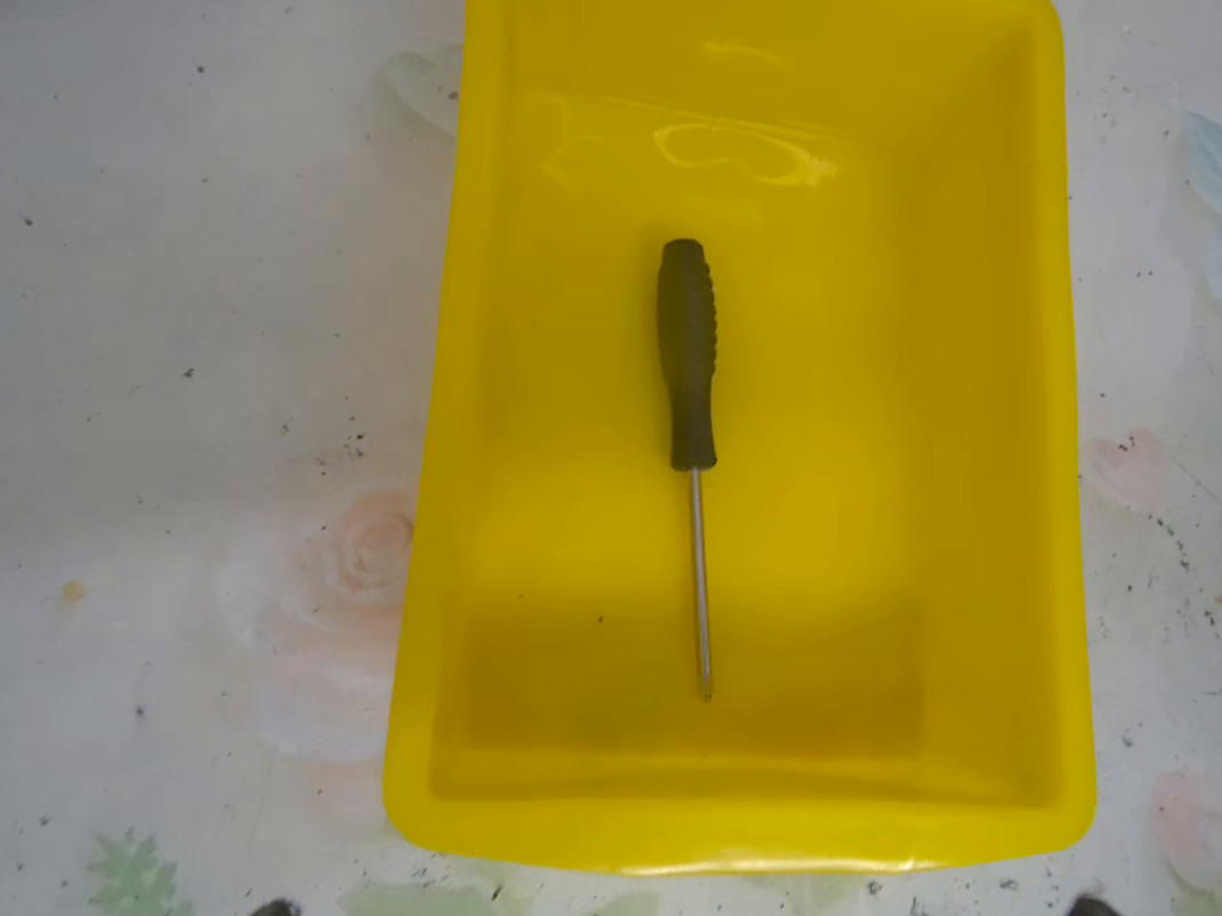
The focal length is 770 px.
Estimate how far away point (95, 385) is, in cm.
23.8
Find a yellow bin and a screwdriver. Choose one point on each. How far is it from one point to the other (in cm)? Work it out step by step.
Yellow bin: at (769, 89), depth ≈ 27.1 cm
Screwdriver: at (685, 279), depth ≈ 25.7 cm
Offset in the image plane ≈ 7.3 cm
Depth offset = 27.1 − 25.7 = 1.4 cm
Straight-line distance = √(offset in the image plane² + depth offset²) = √(7.3² + 1.4²) = 7.4 cm
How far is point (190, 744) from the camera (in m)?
0.228
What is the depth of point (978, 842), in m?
0.192
